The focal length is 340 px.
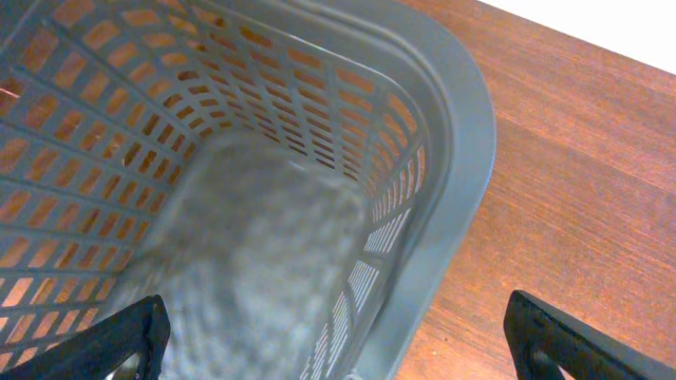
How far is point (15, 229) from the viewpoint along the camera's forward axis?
0.801 ft

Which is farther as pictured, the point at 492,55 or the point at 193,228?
the point at 492,55

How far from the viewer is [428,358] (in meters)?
0.39

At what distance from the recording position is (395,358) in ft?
0.42

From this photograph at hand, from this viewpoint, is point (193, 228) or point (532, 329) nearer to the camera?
point (532, 329)

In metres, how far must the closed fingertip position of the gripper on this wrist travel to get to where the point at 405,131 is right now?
0.12

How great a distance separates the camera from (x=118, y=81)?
0.28 metres

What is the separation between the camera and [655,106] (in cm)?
42.5

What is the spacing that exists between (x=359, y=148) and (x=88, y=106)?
0.22 meters

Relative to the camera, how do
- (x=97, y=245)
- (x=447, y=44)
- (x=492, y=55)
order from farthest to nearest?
(x=492, y=55), (x=97, y=245), (x=447, y=44)

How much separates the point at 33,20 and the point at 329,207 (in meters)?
0.29

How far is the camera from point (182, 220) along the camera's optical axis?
1.347ft

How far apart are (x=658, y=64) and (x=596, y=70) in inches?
2.89

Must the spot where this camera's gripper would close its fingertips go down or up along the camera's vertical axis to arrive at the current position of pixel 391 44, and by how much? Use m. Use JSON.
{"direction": "up", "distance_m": 0.101}

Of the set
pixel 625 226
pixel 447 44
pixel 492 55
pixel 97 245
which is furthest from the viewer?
pixel 492 55

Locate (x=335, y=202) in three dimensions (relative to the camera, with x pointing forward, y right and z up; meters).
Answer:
(0.401, -0.005, -0.013)

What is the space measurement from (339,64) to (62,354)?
16.8 cm

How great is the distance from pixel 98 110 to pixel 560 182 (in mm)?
487

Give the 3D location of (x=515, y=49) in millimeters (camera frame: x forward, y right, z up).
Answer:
(458, 237, 191)

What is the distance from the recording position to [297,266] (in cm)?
38.9

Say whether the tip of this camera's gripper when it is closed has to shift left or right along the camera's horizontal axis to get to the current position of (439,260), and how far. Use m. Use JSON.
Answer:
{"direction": "right", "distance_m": 0.040}

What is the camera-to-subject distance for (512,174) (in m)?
0.42

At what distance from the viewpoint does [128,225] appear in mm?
379

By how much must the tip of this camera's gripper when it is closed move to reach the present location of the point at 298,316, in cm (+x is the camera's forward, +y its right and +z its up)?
(28.2, -4.5, -10.4)

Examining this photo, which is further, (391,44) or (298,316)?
(298,316)

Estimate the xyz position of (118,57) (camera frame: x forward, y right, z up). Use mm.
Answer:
(281, -183, 111)
